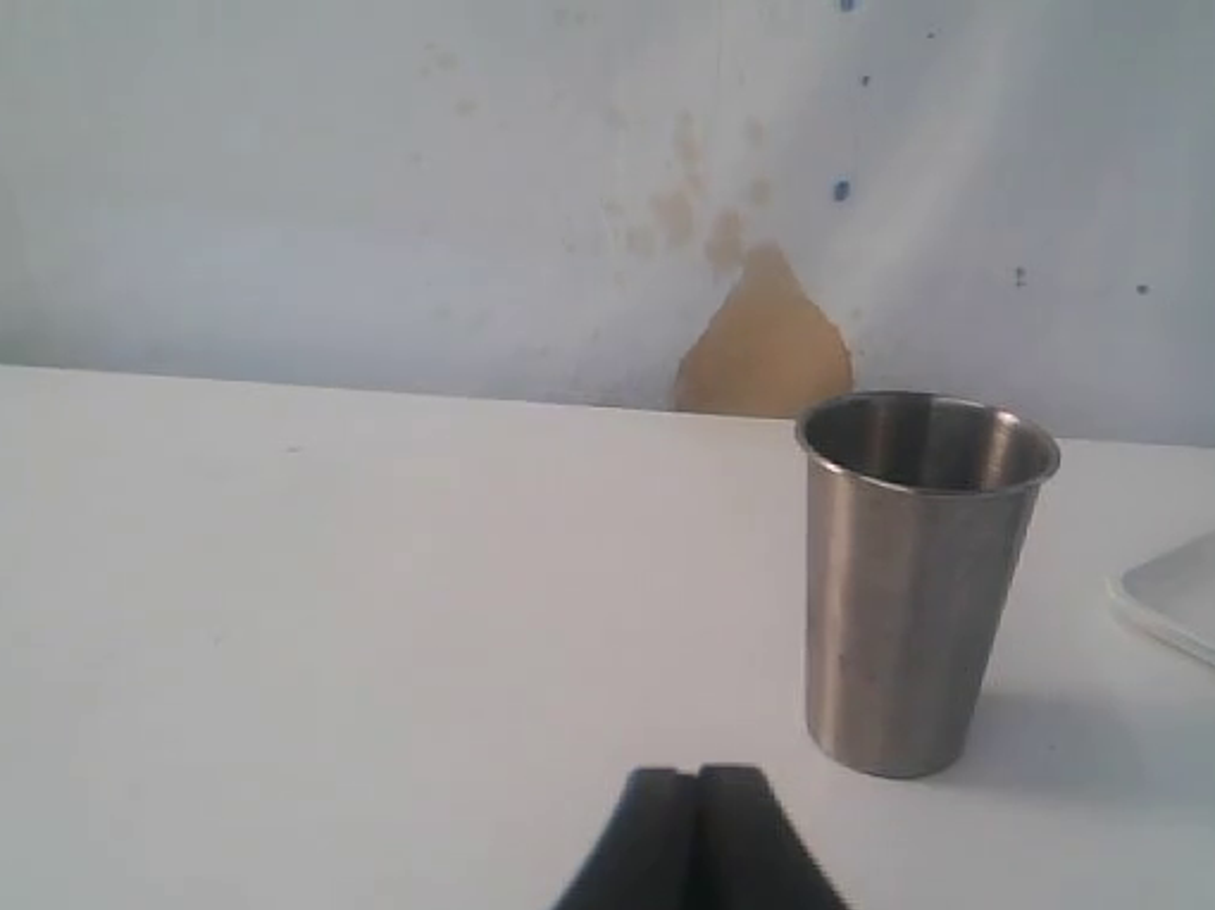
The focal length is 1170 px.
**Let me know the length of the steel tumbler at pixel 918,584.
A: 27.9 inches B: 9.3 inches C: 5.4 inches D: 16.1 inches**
C: 5.4 inches

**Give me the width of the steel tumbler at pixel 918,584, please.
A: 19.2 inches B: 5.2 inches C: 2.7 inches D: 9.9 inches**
C: 2.7 inches

